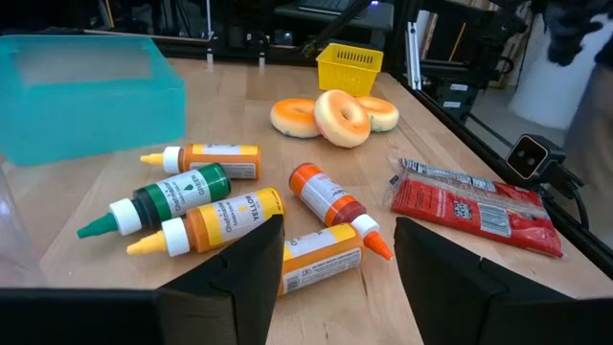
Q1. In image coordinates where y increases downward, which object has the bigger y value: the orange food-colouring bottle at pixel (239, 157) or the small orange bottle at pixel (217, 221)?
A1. the small orange bottle

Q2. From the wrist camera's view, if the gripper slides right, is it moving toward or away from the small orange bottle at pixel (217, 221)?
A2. away from

